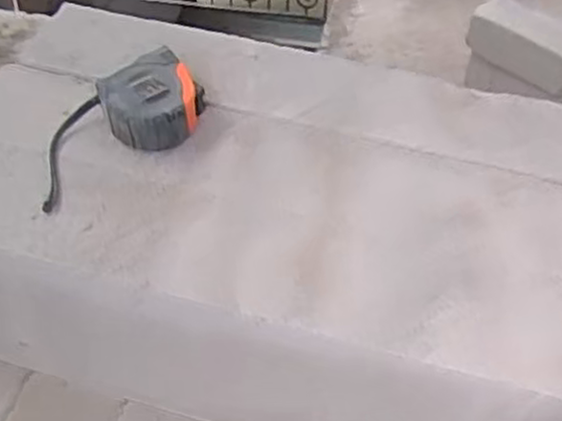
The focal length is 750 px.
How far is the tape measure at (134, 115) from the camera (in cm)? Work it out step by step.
Opposite edges: (48, 168), (203, 88)
Real size ≈ 14.1 cm
Size in pixels = √((203 − 48)² + (168 − 88)²) = 174 px
Depth = focal length × real size / size in pixels = 750 × 14.1 / 174 = 60.8 cm
